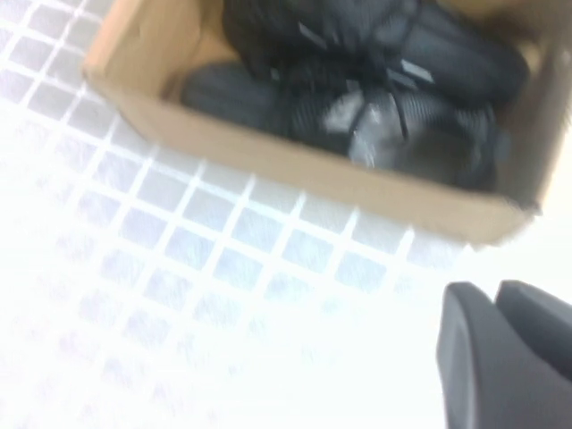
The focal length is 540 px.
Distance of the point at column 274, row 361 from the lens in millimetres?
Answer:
435
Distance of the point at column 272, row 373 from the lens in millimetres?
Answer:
433
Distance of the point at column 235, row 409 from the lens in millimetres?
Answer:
429
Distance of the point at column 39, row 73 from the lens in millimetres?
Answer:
527
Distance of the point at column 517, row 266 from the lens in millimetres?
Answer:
432
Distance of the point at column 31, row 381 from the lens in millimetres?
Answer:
453
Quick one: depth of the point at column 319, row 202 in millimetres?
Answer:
463
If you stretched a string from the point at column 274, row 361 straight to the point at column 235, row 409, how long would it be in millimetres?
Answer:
48
